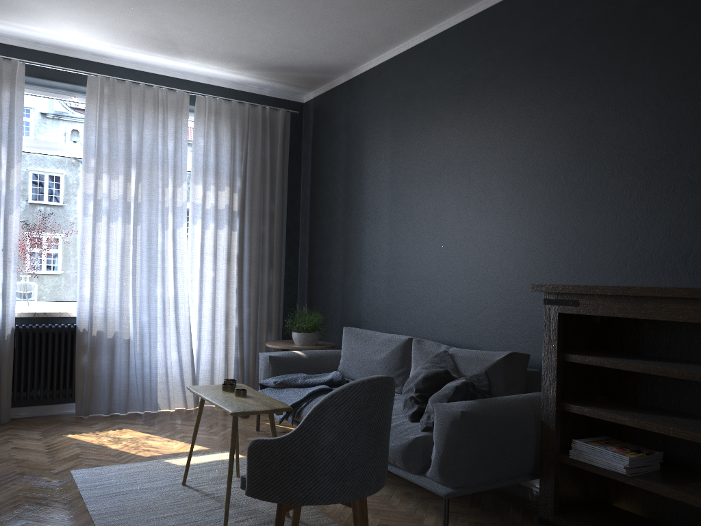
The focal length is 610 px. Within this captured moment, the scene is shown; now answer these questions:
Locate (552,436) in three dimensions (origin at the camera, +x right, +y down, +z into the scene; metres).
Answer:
(0.95, 0.77, 2.86)

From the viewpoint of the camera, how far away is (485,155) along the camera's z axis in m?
3.91

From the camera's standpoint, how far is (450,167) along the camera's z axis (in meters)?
4.19

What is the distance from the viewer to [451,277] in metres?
4.15

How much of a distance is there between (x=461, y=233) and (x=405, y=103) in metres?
1.24

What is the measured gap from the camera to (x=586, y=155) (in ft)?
10.7

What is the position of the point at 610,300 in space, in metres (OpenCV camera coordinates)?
(1.12, 0.12, 2.62)

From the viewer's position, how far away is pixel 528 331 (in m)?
3.55

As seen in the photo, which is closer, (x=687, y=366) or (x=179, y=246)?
(x=687, y=366)

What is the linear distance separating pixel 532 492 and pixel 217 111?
4050 millimetres

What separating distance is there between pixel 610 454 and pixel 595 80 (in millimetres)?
1902

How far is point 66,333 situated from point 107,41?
236cm

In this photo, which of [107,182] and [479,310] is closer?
[479,310]

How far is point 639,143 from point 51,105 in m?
4.57

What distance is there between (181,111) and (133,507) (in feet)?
11.3

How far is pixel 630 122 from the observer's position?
3.03m

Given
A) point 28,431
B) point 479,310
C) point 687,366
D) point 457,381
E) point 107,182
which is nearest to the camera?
point 687,366

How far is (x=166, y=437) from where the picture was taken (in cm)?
435

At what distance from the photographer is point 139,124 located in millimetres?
5108

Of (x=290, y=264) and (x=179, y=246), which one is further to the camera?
(x=290, y=264)

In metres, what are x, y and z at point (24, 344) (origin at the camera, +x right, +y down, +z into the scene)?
(-2.53, 0.56, 4.72)

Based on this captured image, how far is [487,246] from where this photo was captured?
386cm

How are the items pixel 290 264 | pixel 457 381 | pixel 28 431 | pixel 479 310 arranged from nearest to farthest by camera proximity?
pixel 457 381, pixel 479 310, pixel 28 431, pixel 290 264
